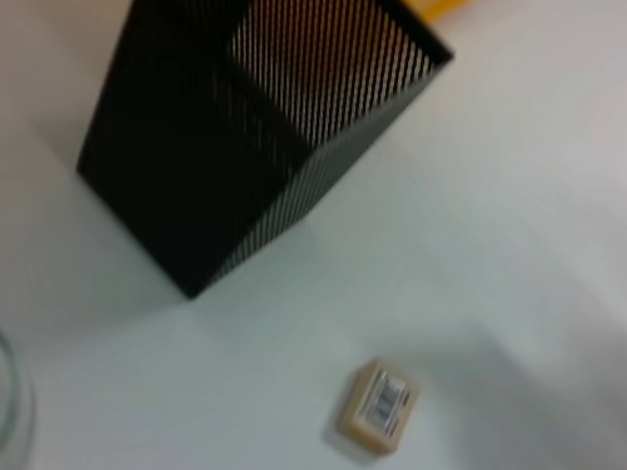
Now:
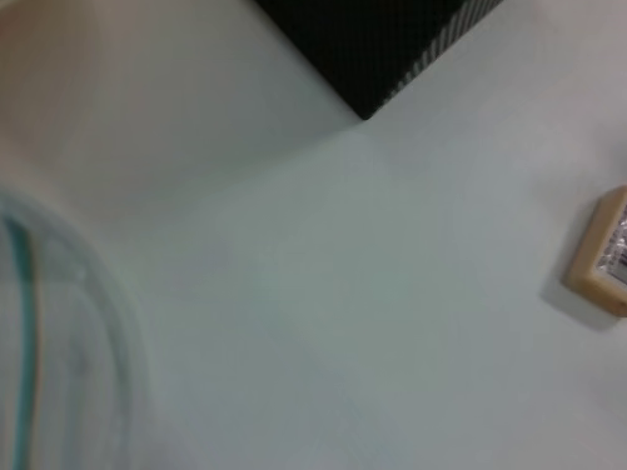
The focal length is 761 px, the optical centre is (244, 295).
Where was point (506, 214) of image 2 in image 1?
[295, 375]
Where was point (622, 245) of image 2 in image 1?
[376, 400]
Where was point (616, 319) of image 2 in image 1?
[375, 456]
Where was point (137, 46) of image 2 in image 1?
[16, 234]
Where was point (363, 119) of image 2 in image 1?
[190, 299]
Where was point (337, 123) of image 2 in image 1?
[170, 300]
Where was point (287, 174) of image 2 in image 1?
[130, 336]
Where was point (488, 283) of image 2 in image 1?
[283, 426]
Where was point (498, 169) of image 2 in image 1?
[289, 342]
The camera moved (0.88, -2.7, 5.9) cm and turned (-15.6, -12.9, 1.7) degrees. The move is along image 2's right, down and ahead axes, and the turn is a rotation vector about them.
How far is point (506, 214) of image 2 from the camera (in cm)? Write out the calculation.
In image 1: (295, 375)
Lens distortion: small
Without the rotation = (295, 375) rotated by (15.6, 12.9, -1.7) degrees = (475, 160)
Parallax in y = 160 − 214 = -54 px
Pixels from centre = 160 − 295 = -135 px
Depth = (focal length × move down − pixels from centre × move ahead) ÷ parallax = (761 × (-2.7) − (-135) × 5.9) ÷ (-54) = (-2054.7 − (-796.5)) ÷ (-54) = -1258.2 ÷ (-54) = 23.3 cm
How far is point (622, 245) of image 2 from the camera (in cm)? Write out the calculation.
In image 1: (376, 400)
Lens distortion: small
Without the rotation = (376, 400) rotated by (15.6, 12.9, -1.7) degrees = (564, 184)
Parallax in y = 184 − 245 = -61 px
Pixels from centre = 184 − 295 = -111 px
Depth = (focal length × move down − pixels from centre × move ahead) ÷ parallax = (761 × (-2.7) − (-111) × 5.9) ÷ (-61) = (-2054.7 − (-654.9)) ÷ (-61) = -1399.8 ÷ (-61) = 22.9 cm
